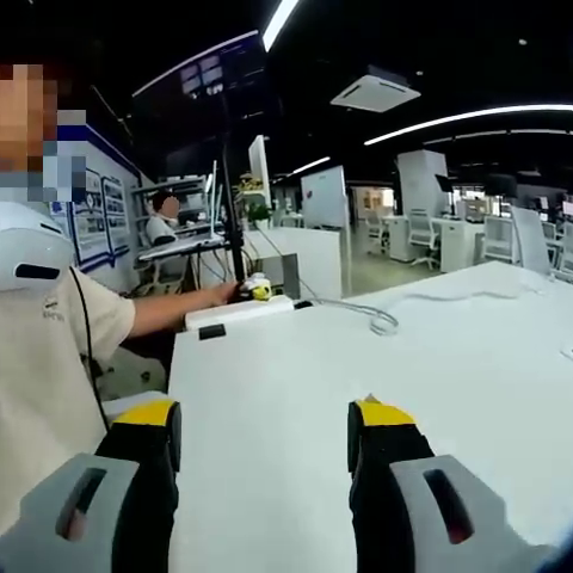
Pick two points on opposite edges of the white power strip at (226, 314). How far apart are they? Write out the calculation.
Actual size ≈ 22.5 cm
Opposite edges: (185, 323), (292, 301)
Apparent size = √((292 - 185)² + (323 - 301)²) = 109 px
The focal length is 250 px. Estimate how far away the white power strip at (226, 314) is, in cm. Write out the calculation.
Distance from the camera = focal length × actual size / apparent size = 250 × 22.5 / 109 = 51.6 cm
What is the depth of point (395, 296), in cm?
51.7
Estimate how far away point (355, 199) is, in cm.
504.7
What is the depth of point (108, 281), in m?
2.57
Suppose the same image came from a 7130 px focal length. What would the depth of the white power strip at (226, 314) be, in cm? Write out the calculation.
Distance from the camera = focal length × actual size / apparent size = 7130 × 22.5 / 109 = 1471.8 cm
